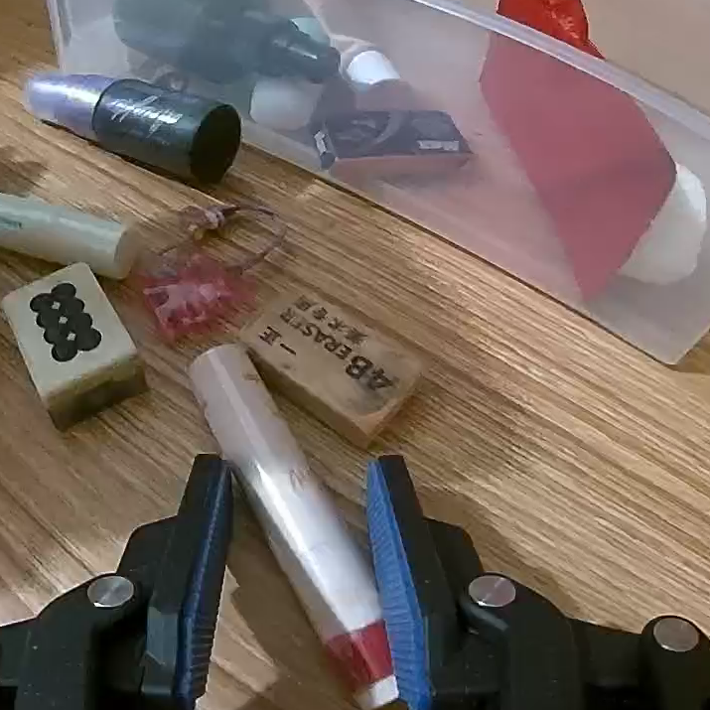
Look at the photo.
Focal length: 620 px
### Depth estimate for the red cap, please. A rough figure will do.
10 cm

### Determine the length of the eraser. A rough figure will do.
4 cm

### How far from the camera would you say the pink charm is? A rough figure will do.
16 cm

